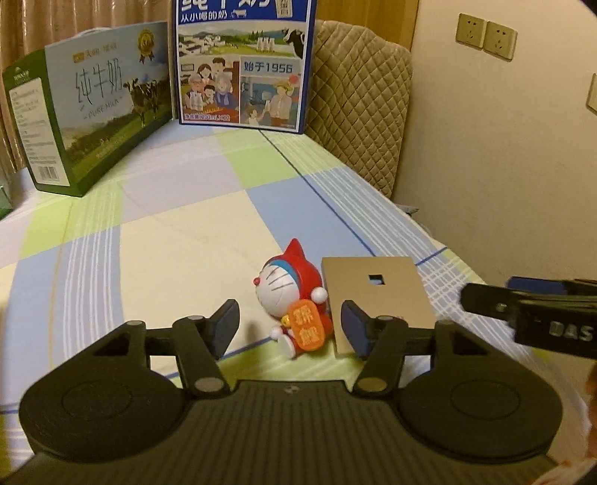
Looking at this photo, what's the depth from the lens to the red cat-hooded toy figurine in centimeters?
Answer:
17.0 cm
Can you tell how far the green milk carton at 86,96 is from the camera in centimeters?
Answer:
24.2 cm
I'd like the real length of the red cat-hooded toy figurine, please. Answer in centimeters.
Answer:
6.5 cm
